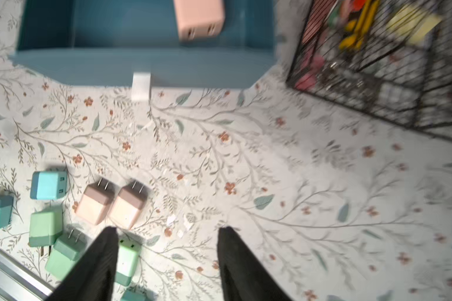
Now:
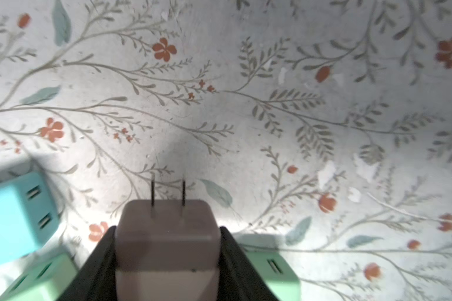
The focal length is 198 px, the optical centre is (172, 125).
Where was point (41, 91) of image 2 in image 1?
[79, 143]
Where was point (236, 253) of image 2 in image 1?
on the gripper
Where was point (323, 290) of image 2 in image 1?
[155, 274]
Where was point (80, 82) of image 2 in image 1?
[94, 146]
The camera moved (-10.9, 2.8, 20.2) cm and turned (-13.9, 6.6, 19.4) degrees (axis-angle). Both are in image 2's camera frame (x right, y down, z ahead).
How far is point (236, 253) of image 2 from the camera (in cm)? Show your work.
Match in image 1: it moves with the camera, so can't triangulate
Depth by eye: about 7.7 cm
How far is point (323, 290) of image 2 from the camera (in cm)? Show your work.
Match in image 1: (155, 274)
Lens distortion: small, but non-square pixels can throw off triangulation
Depth by eye: about 13.9 cm
